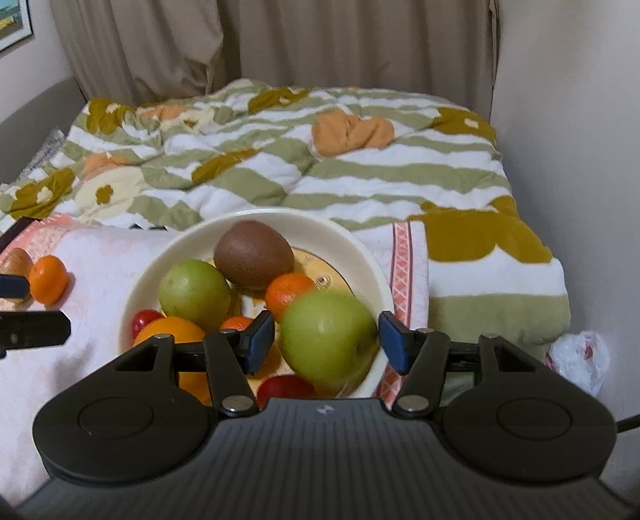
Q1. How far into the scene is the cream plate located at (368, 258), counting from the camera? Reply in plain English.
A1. About 207 mm.

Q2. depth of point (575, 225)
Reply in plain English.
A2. I'd estimate 494 mm.

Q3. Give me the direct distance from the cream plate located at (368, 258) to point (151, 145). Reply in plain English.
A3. My estimate is 955 mm.

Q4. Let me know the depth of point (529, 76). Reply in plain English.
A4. It's 618 mm away.

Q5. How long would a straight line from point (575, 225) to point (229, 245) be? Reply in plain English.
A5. My estimate is 697 mm.

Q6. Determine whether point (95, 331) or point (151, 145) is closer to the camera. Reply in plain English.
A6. The closer one is point (95, 331).

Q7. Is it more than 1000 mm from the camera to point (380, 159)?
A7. no

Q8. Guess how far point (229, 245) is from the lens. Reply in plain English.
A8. Roughly 215 mm.

